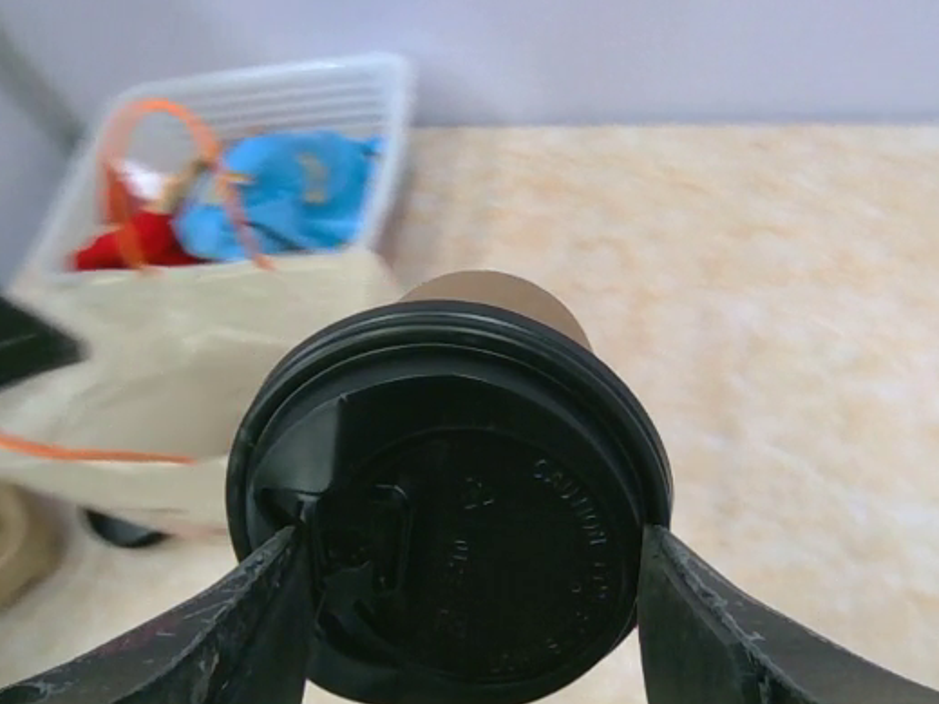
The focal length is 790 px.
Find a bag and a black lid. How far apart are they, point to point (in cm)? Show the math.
Bag: pixel (109, 435), depth ≈ 48.8 cm
Black lid: pixel (445, 440), depth ≈ 13.9 cm
Gap in the image plane ≈ 23.6 cm
Depth gap = 48.8 − 13.9 = 34.9 cm
Distance = √(gap in the image plane² + depth gap²) = √(23.6² + 34.9²) = 42.1 cm
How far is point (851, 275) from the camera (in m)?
0.66
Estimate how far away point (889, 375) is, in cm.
60.8
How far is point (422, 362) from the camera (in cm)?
13.6
